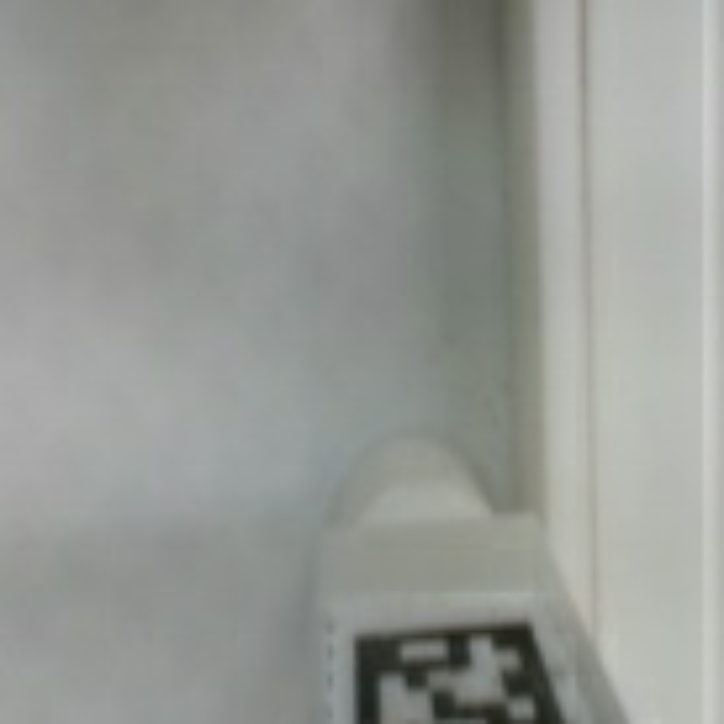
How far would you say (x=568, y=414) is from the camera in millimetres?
122

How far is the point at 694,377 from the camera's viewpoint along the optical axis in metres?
0.121

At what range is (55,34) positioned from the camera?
143 mm

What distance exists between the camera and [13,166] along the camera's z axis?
0.472 ft

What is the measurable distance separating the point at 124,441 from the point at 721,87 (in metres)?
0.102

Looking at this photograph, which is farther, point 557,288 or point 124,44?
point 124,44

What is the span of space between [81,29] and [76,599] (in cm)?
5.5

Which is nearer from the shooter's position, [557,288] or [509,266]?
[557,288]

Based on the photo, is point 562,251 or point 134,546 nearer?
point 562,251

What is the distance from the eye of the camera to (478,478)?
0.488 ft

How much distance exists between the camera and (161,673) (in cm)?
14.9

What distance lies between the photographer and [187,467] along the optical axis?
14.8 cm

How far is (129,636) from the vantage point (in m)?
0.149

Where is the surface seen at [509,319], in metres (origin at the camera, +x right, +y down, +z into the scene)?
(0.026, -0.004, 0.146)

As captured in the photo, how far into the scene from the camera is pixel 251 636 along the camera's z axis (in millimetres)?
149

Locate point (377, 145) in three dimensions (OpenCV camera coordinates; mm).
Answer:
(3, -21, 145)

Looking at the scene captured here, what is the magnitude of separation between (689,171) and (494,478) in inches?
1.84

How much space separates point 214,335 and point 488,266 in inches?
1.91

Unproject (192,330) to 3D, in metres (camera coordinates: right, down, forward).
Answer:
(-0.029, -0.003, 0.146)

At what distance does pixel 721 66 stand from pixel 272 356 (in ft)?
0.252

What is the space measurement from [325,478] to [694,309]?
64mm
